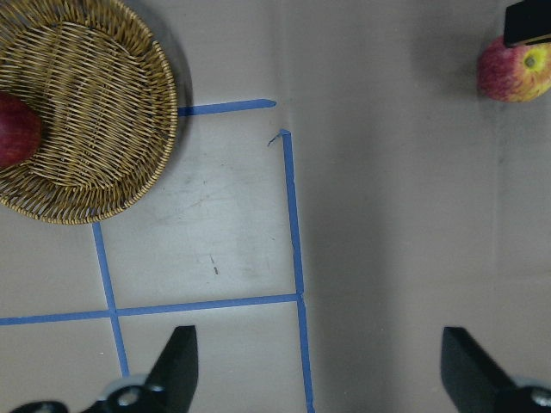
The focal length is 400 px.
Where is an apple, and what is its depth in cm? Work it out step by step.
Position in the image: (20, 122)
Edges: (21, 100), (21, 162)
Size in the image = 162 − 100 = 62 px
Actual size ≈ 6.3 cm
Depth = focal length × actual size ÷ size in the image = 400 × 6.3 ÷ 62 = 40.6 cm
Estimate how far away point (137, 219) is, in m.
0.478
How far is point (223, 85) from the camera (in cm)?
44.0
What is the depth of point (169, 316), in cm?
50.8
